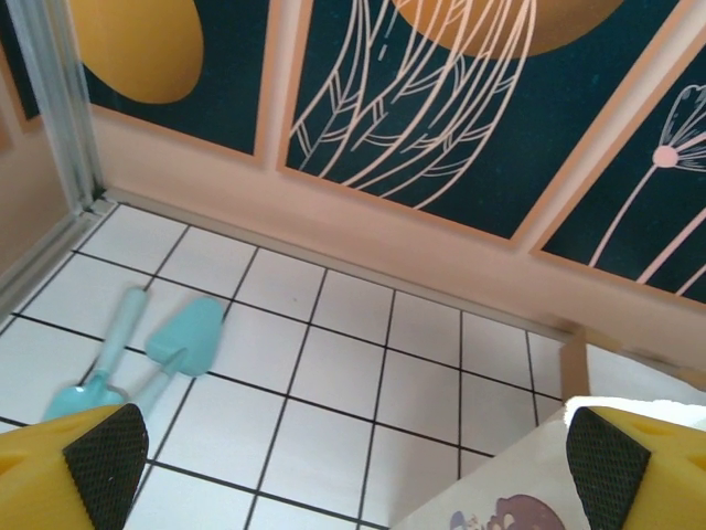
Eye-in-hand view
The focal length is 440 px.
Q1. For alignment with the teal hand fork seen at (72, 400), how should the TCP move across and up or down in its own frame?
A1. Left: 26.5cm, then down: 22.0cm.

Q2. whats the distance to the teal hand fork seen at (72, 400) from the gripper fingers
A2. 41.9cm.

